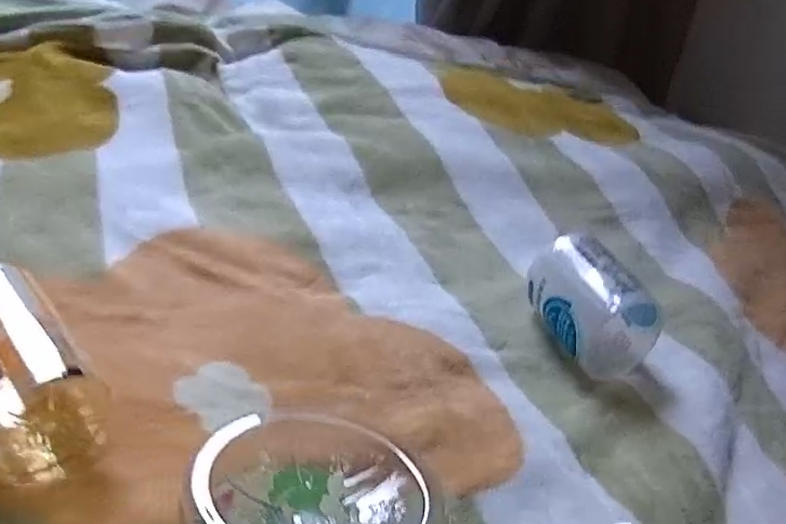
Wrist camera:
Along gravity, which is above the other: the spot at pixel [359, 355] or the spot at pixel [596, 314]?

The spot at pixel [596, 314].

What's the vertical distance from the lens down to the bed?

209 mm.

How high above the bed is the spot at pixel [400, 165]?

19 mm.

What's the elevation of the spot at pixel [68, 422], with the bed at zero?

21 mm.

